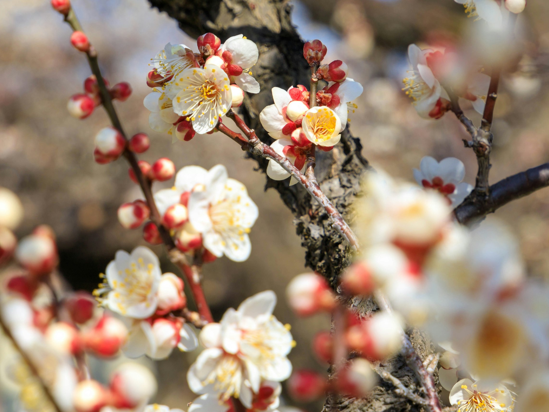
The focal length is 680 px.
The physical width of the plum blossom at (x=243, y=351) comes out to 2.8 centimeters.
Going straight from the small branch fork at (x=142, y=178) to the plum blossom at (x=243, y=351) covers 5.3 centimeters.
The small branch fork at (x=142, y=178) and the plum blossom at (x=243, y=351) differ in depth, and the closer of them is the plum blossom.
